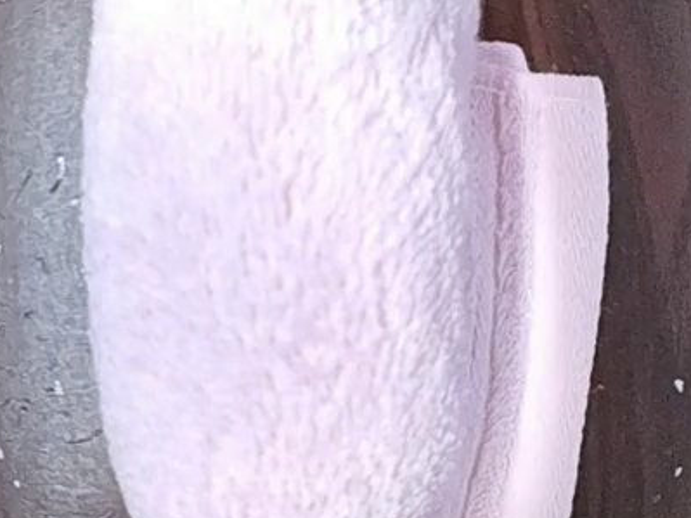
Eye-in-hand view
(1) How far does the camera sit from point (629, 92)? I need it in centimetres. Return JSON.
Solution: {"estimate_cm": 12.3}
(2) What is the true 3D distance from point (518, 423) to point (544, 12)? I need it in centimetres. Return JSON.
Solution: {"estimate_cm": 9.0}
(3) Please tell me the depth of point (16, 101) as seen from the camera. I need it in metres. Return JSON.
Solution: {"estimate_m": 0.114}
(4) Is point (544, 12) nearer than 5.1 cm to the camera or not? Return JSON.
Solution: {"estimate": false}
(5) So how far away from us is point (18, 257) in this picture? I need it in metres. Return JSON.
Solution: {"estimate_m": 0.114}
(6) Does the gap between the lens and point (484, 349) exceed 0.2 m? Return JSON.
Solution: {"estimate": false}
